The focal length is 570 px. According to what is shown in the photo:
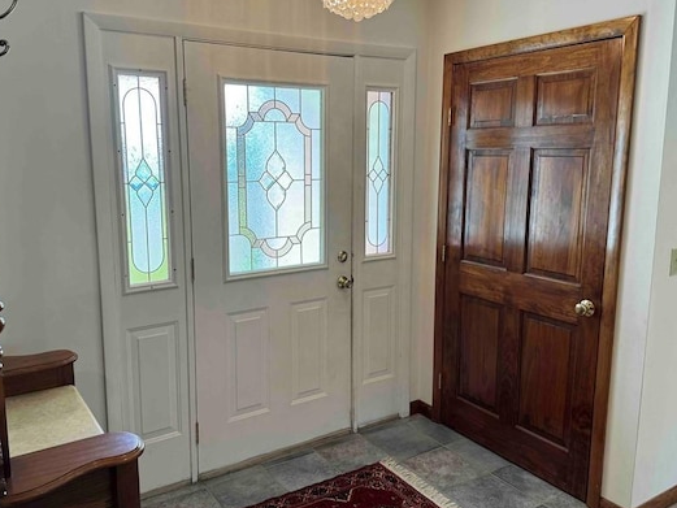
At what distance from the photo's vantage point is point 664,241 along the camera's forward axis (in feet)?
7.28

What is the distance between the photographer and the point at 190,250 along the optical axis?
246 cm

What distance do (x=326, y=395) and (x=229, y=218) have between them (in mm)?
1105

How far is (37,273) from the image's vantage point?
2.14 metres

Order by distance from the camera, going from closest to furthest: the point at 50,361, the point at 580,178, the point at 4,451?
the point at 4,451
the point at 50,361
the point at 580,178

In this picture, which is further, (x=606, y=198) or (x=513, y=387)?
(x=513, y=387)

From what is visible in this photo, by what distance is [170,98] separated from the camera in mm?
2314

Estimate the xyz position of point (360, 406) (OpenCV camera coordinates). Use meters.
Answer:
(0.12, 0.83, 3.15)

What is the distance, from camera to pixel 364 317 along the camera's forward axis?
308 cm

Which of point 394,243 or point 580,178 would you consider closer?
point 580,178

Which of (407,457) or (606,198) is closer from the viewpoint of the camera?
(606,198)

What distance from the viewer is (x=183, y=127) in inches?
92.7

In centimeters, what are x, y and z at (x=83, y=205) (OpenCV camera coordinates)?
(-100, -19, 220)

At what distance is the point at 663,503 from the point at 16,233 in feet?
9.33

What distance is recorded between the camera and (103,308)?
90.1 inches

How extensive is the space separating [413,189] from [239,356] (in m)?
1.28

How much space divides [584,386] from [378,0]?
1782 millimetres

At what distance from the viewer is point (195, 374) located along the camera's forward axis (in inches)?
102

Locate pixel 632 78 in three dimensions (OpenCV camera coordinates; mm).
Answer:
(1103, -661, 2182)

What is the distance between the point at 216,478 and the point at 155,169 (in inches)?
57.4

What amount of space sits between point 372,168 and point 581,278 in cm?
113

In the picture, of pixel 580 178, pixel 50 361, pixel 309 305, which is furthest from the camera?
pixel 309 305

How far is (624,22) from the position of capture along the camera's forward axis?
86.0 inches
